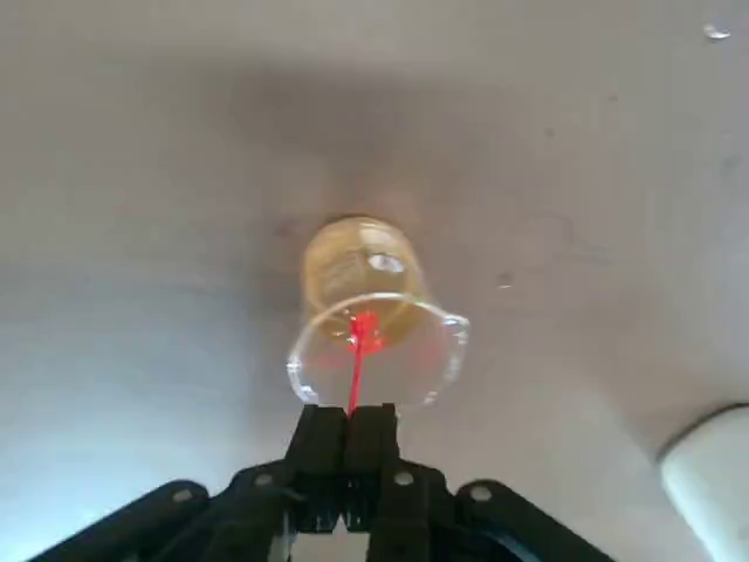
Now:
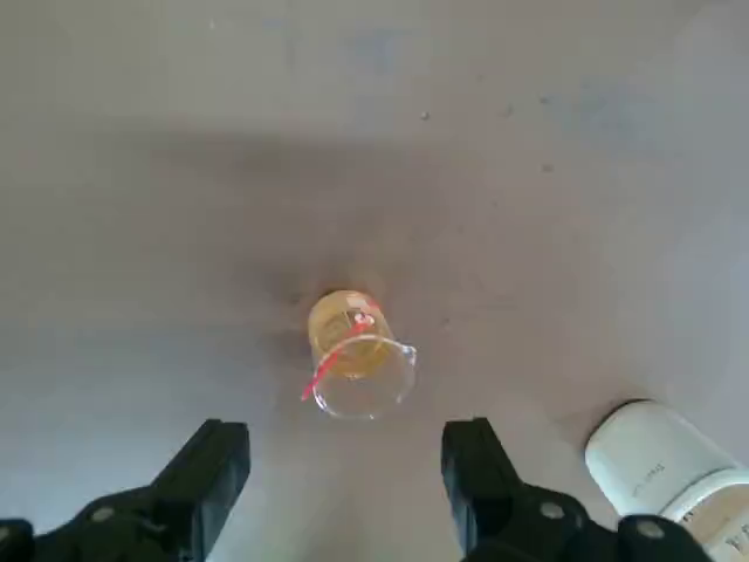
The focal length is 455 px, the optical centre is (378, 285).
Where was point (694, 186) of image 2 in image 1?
out of view
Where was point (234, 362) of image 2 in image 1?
[194, 312]
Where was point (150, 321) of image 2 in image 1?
[64, 242]
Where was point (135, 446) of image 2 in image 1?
[61, 414]
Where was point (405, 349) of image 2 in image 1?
[449, 320]
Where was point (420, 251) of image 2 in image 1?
[483, 165]
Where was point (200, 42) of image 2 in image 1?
out of view
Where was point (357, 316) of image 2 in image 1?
[376, 259]
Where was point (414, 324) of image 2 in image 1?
[460, 279]
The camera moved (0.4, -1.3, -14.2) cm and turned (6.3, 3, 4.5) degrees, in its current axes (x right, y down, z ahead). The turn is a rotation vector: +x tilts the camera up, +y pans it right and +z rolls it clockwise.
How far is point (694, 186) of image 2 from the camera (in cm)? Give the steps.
In image 1: out of view, so can't triangulate
Depth by eye ≈ 44.6 cm
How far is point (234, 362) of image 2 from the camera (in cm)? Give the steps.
In image 1: (194, 312)
Lens distortion: small
With the camera's turn undone = (194, 312) rotated by (-6.3, -3, -4.5) degrees = (168, 380)
Disparity in x = 168 − 234 = -66 px
Pixels from centre = 168 − 378 = -210 px
Depth = (focal length × move right − pixels from centre × move ahead) / disparity = (455 × 0.4 − (-210) × (-14.2)) / (-66) = (182 − 2982) / (-66) = -2800 / (-66) = 42.4 cm
